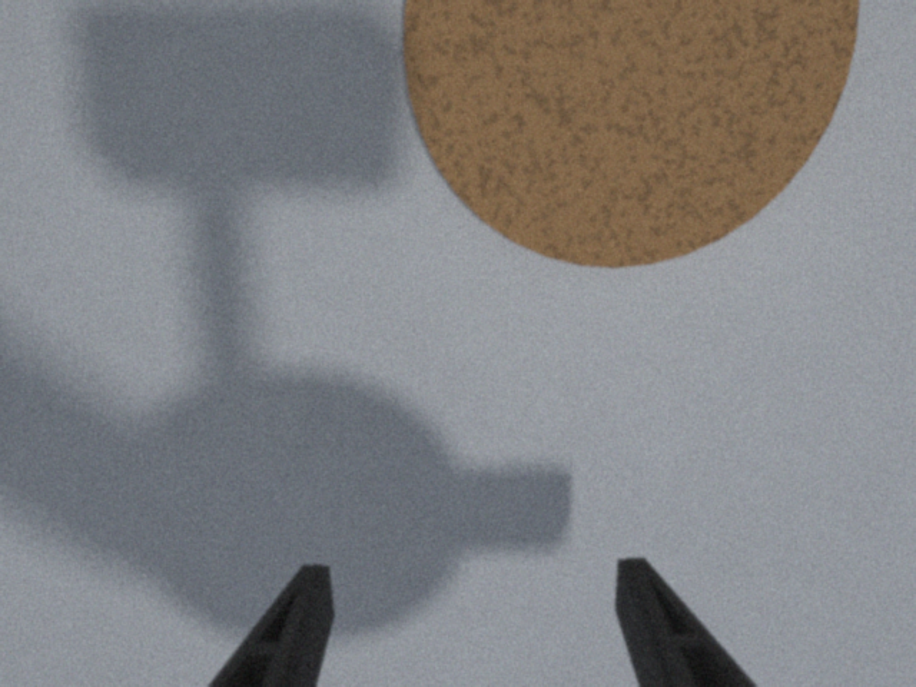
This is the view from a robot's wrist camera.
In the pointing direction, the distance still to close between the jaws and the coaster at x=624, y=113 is 35 mm.
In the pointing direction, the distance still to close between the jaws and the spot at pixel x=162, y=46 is 41 mm.
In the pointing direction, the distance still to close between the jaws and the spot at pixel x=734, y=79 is 34 mm.
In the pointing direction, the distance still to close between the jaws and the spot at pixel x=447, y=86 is 35 mm.
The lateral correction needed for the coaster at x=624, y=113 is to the right.
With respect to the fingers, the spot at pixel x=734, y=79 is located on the right.
